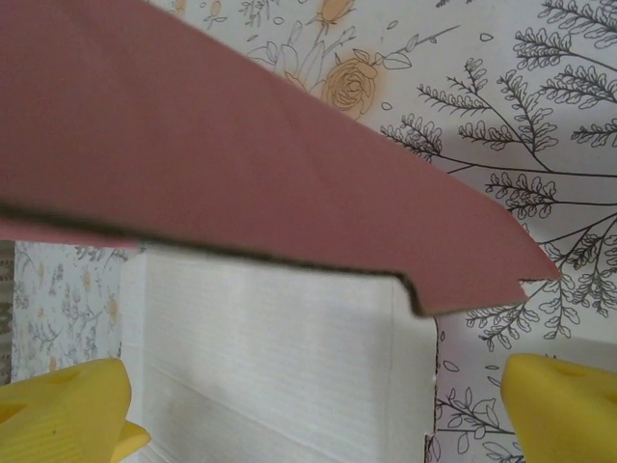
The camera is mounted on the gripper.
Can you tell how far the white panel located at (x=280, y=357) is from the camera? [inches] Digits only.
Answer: 6.7
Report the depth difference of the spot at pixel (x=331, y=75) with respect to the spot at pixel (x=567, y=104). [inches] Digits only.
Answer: 2.1
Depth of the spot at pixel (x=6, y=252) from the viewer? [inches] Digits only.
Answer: 21.9
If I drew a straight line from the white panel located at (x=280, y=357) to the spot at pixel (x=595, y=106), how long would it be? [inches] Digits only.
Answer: 5.8
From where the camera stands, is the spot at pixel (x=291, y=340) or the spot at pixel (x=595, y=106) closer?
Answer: spot at pixel (x=595, y=106)
